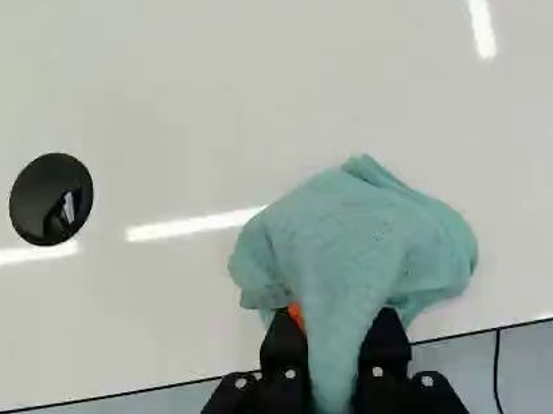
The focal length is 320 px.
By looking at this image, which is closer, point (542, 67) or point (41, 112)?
point (542, 67)

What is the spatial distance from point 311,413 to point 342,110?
0.795 ft

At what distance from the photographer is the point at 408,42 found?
286 millimetres

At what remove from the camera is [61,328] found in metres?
0.307

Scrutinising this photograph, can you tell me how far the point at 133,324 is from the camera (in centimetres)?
29.3

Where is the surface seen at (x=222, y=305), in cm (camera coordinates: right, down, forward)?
(-4.4, 8.5, 27.6)

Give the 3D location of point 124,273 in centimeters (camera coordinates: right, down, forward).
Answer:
(-13.2, 6.0, 30.5)

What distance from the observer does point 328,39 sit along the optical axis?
1.000 feet

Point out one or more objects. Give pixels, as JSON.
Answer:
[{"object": "green towel", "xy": [359, 233]}]

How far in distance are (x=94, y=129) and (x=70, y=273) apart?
13.5cm

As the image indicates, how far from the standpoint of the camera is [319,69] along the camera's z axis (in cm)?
30.1

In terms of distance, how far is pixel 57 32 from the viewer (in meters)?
0.376

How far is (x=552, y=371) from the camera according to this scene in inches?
30.54

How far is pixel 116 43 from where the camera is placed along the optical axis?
14.05 inches

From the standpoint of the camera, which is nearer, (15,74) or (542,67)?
(542,67)

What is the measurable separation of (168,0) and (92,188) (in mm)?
195

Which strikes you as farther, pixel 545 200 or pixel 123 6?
pixel 123 6

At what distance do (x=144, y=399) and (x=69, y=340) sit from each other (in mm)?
956
